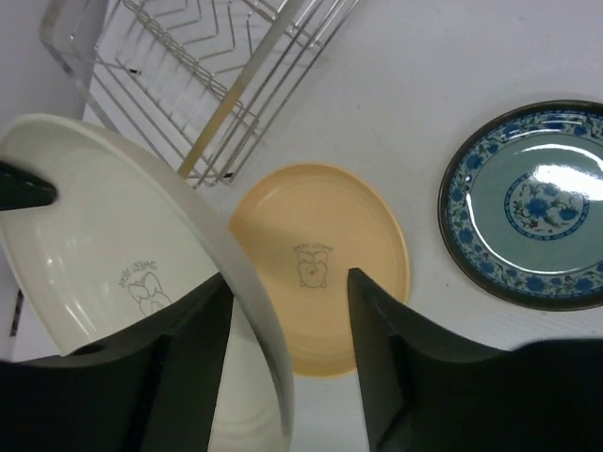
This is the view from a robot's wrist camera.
Input: Please give distance of the surface at [198, 345] from the surface at [202, 339].
Output: 0.4 cm
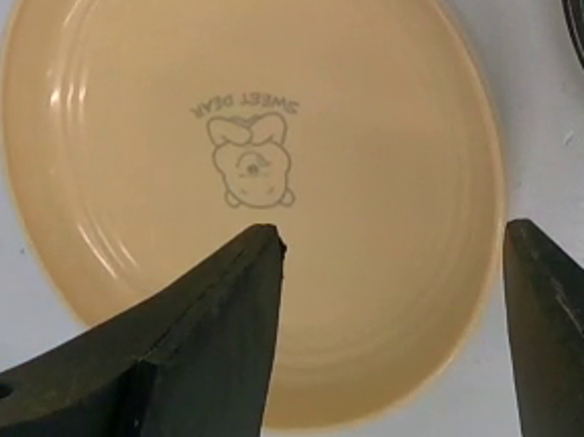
Input: Please give distance of the surface at [446, 29] from the surface at [271, 183].
Output: 9.4 cm
